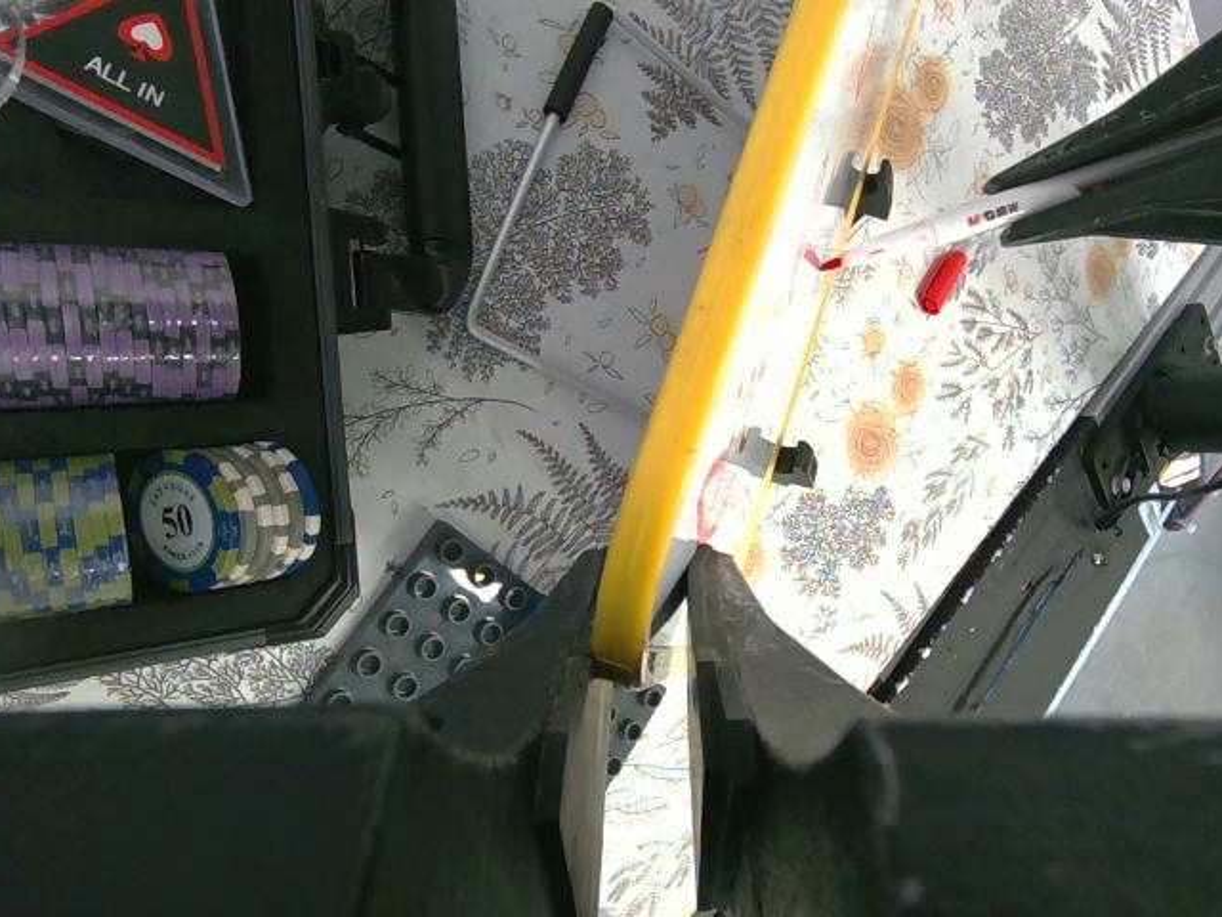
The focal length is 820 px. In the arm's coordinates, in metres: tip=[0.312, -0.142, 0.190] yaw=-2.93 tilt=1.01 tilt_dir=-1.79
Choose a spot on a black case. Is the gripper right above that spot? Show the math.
Black case: at (16, 182)
Where the gripper would land: (390, 522)
Gap right in the image: about -0.105 m
Gap up in the image: about 0.089 m
Image right, in the arm's axes = (cos(yaw), sin(yaw)) = (cos(-2.93), sin(-2.93)) = (-0.978, -0.210)
Image up, in the arm's axes = (-sin(yaw), cos(yaw)) = (0.210, -0.978)
Move = gap right * image right + gap up * image up = -0.105 * (-0.978, -0.210) + 0.089 * (0.210, -0.978) = (0.121, -0.065) m
Target = tip + move = (0.312, -0.142) + (0.121, -0.065) = (0.433, -0.207) m
Length of the move = sqrt(0.121^2 + (-0.065)^2) = 0.137 m
Lined up (within 0.02 m)? 0.137 >= 0.02, so no
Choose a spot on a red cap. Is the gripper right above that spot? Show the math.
Red cap: at (949, 266)
Where the gripper would land: (390, 522)
Gap right in the image: about 0.308 m
Gap up in the image: about 0.136 m
Image right, in the arm's axes = (cos(yaw), sin(yaw)) = (cos(-2.93), sin(-2.93)) = (-0.978, -0.210)
Image up, in the arm's axes = (-sin(yaw), cos(yaw)) = (0.210, -0.978)
Move = gap right * image right + gap up * image up = 0.308 * (-0.978, -0.210) + 0.136 * (0.210, -0.978) = (-0.273, -0.198) m
Target = tip + move = (0.312, -0.142) + (-0.273, -0.198) = (0.039, -0.340) m
Length of the move = sqrt((-0.273)^2 + (-0.198)^2) = 0.337 m
Lined up (within 0.02 m)? 0.337 >= 0.02, so no
